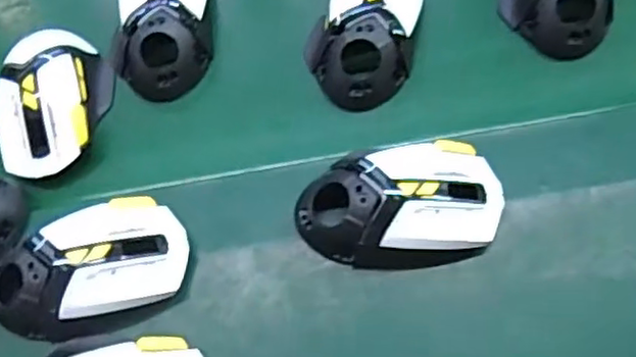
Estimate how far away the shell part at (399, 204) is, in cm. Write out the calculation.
Edges: (295, 223), (504, 192)
True span ≈ 12.5 cm
Span in the image = sqrt((504 - 295)^2 + (223 - 192)^2) = 211 px
Focal length ≈ 670 px
Depth = focal length * true span / span in the image = 670 * 12.5 / 211 = 39.7 cm
